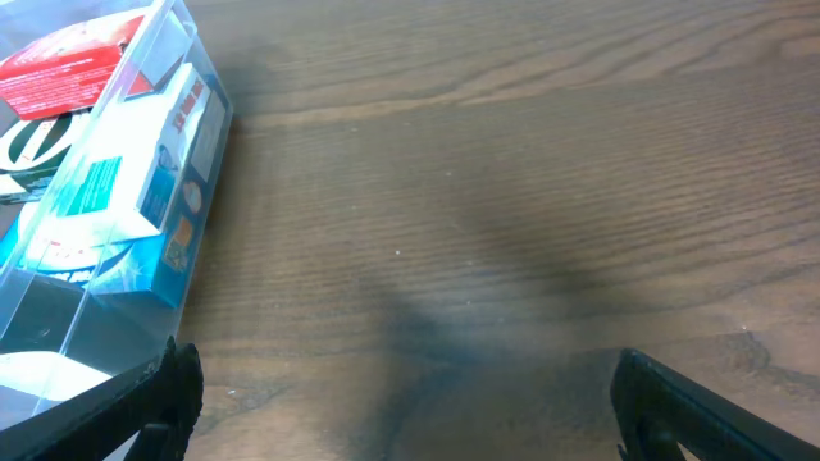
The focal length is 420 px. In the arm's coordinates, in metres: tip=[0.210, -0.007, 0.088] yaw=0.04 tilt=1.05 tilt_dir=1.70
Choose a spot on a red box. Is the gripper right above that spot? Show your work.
Red box: at (55, 74)
Where the gripper would land: (441, 447)
Gap right in the image ~ -0.198 m
Gap up in the image ~ 0.173 m
Image right, in the arm's axes = (cos(yaw), sin(yaw)) = (cos(0.04), sin(0.04)) = (0.999, 0.040)
Image up, in the arm's axes = (-sin(yaw), cos(yaw)) = (-0.040, 0.999)
Move = gap right * image right + gap up * image up = -0.198 * (0.999, 0.040) + 0.173 * (-0.040, 0.999) = (-0.205, 0.165) m
New position = tip + move = (0.210, -0.007) + (-0.205, 0.165) = (0.005, 0.158) m
Length of the move = sqrt((-0.205)**2 + 0.165**2) = 0.263 m
Lined up (within 0.02 m)? 0.263 >= 0.02, so no
